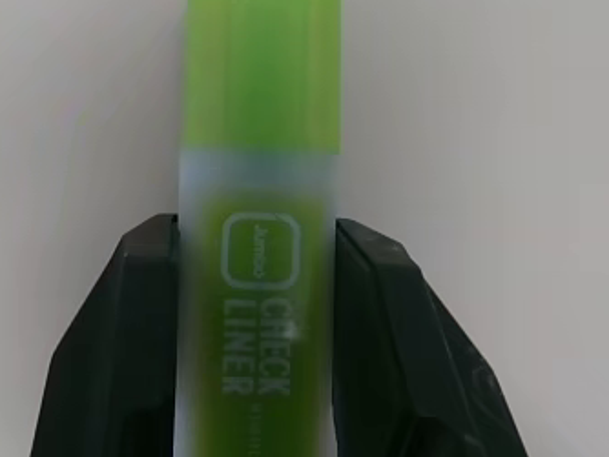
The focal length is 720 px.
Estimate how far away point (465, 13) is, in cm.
14.2
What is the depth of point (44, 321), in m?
0.149
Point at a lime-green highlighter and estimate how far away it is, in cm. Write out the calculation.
Position in the image: (261, 126)
Opposite edges: (182, 232), (333, 236)
Span in the image = √((333 − 182)² + (236 − 232)²) = 151 px
Real span ≈ 2.2 cm
Depth = focal length × real span ÷ span in the image = 720 × 2.2 ÷ 151 = 10.5 cm
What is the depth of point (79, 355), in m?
0.084
